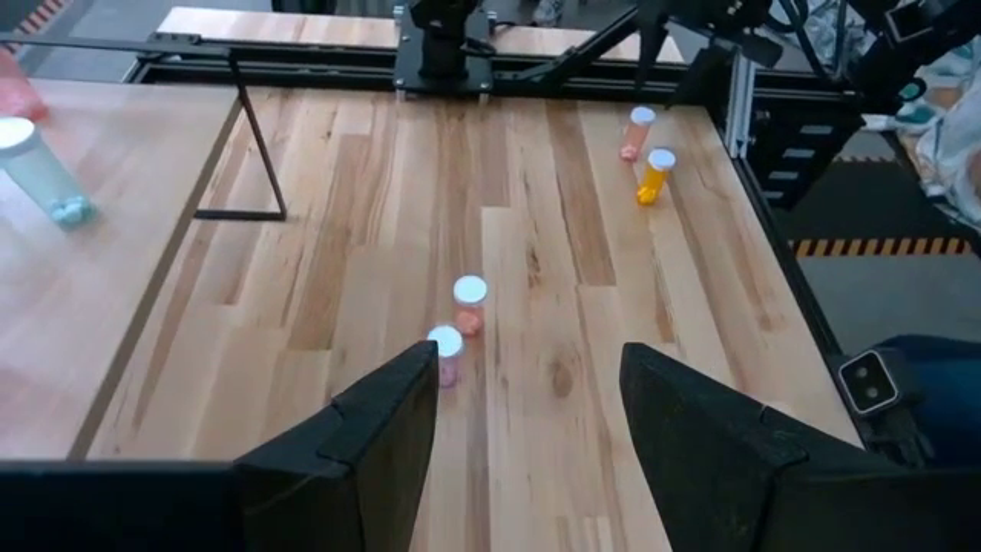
### For the tiny pink medicine bottle at pixel (471, 285) to have a smaller x coordinate than the orange bottle at pixel (28, 105), which way must the x-axis increase across the image: right or left?
left

### After a left-right flip of the image, is the tiny pink medicine bottle at pixel (471, 285) to the left or right of the orange bottle at pixel (28, 105)?
left

